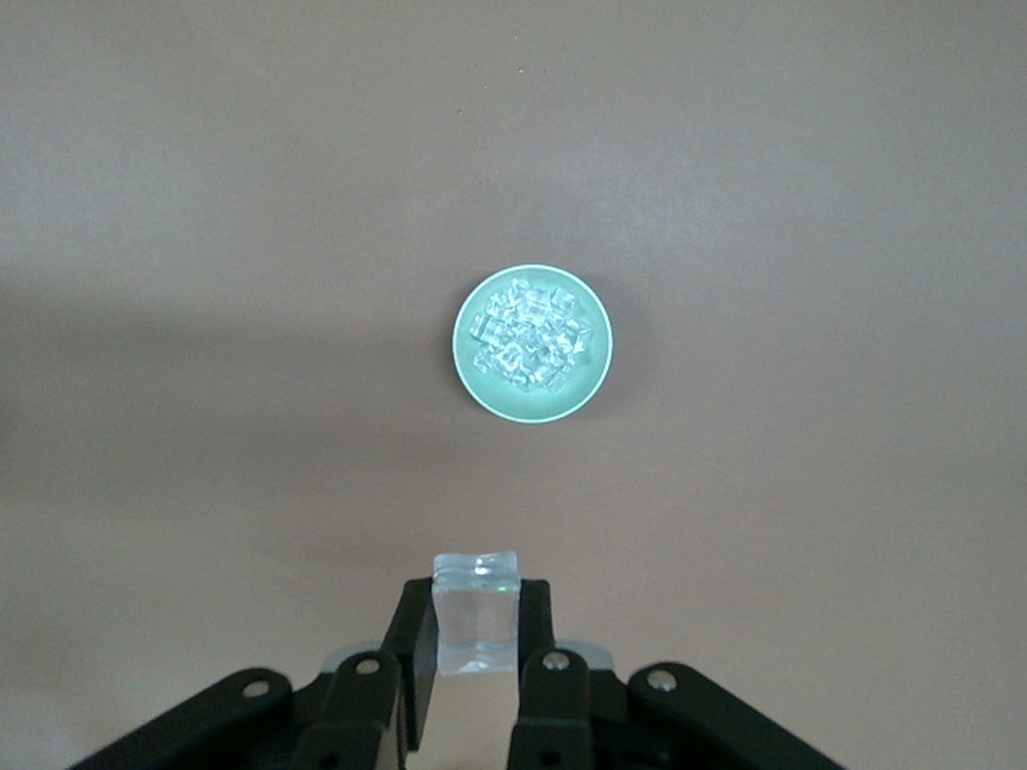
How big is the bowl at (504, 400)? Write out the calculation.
Real span ~ 13.7 cm
Edge pixels: (453, 344), (612, 344)
Apparent span = 612 - 453 = 159 px
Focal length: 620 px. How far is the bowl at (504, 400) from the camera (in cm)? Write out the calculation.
Depth = focal length * real span / apparent span = 620 * 13.7 / 159 = 53.4 cm
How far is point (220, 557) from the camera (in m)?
0.625
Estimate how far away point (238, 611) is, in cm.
63.7
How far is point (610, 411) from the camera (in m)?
0.586
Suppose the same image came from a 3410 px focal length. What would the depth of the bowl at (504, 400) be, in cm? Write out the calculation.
Depth = focal length * real span / apparent span = 3410 * 13.7 / 159 = 293.8 cm
